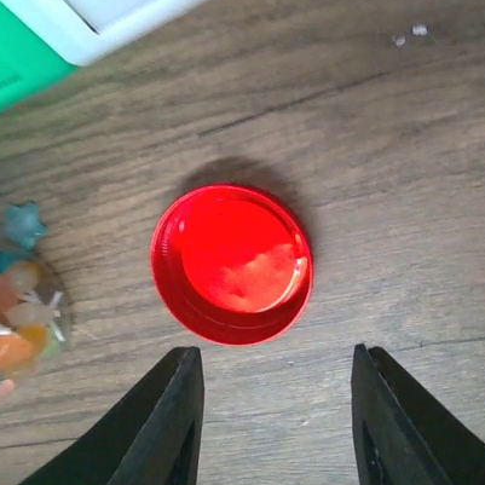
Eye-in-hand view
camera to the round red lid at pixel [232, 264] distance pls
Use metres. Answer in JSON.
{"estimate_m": 0.194}
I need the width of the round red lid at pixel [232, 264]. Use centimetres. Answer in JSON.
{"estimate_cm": 6.5}
